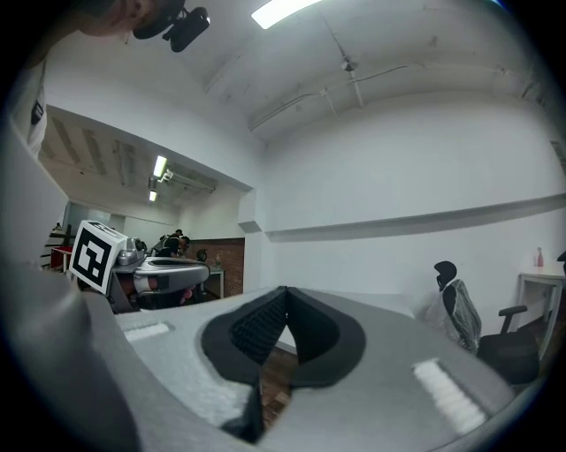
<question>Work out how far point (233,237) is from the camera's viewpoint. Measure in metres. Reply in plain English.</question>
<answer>About 2.12 m.</answer>
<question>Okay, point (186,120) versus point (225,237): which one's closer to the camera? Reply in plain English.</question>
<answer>Looks like point (186,120).</answer>
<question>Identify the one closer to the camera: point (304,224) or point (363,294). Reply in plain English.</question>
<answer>Point (363,294) is closer to the camera.</answer>
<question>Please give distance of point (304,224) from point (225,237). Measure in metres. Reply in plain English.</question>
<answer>Close to 1.57 m.</answer>
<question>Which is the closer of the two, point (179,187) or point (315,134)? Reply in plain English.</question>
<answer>It's point (315,134).</answer>
